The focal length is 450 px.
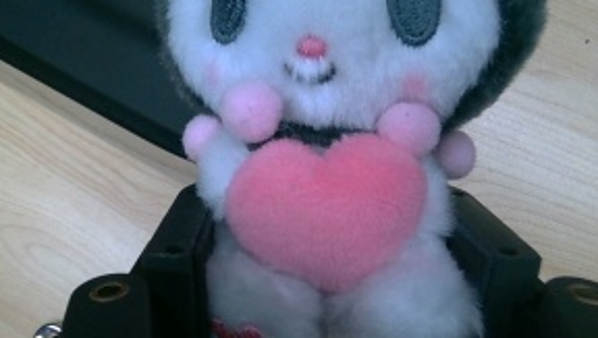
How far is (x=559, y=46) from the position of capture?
248mm

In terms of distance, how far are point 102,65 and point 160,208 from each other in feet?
0.301

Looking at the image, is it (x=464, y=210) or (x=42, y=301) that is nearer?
(x=464, y=210)

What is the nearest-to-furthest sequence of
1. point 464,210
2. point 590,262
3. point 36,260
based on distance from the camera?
point 464,210
point 590,262
point 36,260

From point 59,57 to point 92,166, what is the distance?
7.0 centimetres

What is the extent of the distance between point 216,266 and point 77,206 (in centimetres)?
21.0

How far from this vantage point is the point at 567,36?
24.8cm

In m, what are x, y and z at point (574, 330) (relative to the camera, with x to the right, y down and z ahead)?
(0.038, 0.022, 0.061)

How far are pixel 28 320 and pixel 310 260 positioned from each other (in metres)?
0.251

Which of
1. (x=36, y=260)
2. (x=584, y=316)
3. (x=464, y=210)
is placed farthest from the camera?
(x=36, y=260)

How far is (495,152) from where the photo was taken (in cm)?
24.4

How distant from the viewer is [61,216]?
258mm

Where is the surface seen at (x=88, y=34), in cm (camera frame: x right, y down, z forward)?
(-12.5, -8.0, 26.8)

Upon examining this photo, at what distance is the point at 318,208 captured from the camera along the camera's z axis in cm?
7.4

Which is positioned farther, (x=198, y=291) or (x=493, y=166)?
(x=493, y=166)

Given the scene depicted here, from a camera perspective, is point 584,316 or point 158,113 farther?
point 158,113

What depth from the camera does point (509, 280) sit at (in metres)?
0.075

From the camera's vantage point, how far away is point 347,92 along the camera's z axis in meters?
0.080

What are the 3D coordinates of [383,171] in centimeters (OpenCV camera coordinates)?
(1.4, 0.0, 7.7)

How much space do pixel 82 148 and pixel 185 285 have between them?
0.720 feet

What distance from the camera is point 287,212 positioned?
75mm

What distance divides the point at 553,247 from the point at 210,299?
21.6cm

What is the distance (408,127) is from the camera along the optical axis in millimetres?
80
